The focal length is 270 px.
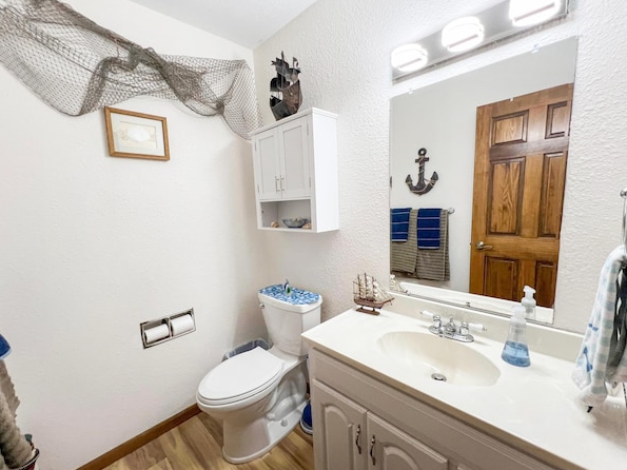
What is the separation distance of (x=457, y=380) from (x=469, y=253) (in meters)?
0.52

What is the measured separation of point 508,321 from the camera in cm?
108

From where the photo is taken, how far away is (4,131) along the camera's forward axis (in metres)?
1.14

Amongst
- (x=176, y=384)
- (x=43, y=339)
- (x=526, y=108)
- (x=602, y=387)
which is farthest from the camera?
(x=176, y=384)

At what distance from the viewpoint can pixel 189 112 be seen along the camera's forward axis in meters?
1.68

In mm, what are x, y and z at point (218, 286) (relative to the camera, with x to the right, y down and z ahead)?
(-664, 358, 1868)

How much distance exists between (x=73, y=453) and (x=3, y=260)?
104 cm

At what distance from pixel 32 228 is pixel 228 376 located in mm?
1184

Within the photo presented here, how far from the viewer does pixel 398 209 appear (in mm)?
1375

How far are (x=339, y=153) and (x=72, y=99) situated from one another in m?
1.35

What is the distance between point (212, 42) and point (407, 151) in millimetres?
1465

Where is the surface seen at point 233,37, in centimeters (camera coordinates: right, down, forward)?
(-54, -131, 182)

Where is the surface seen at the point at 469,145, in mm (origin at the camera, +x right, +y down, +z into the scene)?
(642, -366, 1151)

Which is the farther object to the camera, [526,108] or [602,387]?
[526,108]

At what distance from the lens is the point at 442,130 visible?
1.23 meters

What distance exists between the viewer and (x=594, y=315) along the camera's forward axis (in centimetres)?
71

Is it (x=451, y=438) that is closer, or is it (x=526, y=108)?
(x=451, y=438)

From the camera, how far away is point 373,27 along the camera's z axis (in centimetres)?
136

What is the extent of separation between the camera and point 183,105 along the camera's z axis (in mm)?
1652

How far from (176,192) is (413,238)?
1.39 meters

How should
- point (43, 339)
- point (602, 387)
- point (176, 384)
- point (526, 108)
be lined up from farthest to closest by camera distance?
1. point (176, 384)
2. point (43, 339)
3. point (526, 108)
4. point (602, 387)

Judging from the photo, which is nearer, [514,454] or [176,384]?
[514,454]

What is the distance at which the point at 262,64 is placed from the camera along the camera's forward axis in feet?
6.36
